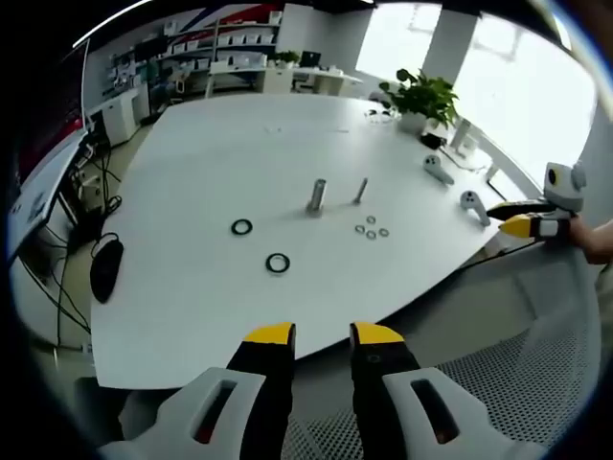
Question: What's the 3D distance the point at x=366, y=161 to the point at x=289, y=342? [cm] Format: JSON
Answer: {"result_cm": 53.0}

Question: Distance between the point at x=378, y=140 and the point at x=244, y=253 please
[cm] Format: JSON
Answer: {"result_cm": 63.4}

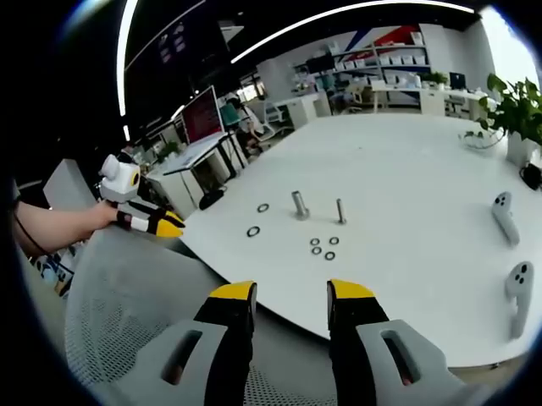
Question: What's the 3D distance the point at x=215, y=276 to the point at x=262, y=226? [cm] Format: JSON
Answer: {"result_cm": 16.6}

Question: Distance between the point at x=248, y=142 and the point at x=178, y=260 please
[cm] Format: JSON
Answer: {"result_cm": 256.9}

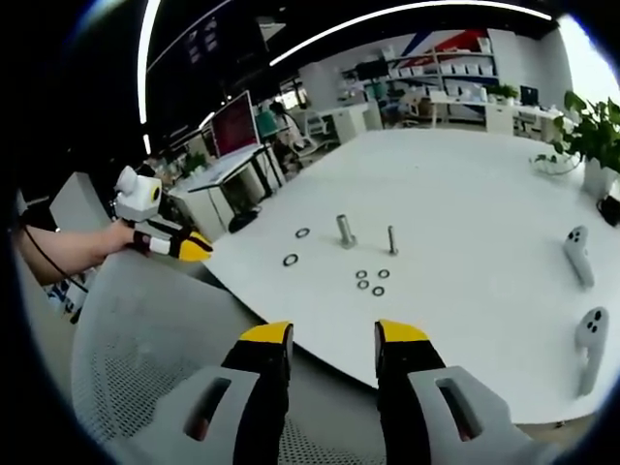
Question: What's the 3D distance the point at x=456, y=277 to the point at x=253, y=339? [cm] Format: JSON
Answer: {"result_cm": 29.9}

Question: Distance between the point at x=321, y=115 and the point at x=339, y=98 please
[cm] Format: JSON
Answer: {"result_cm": 169.9}

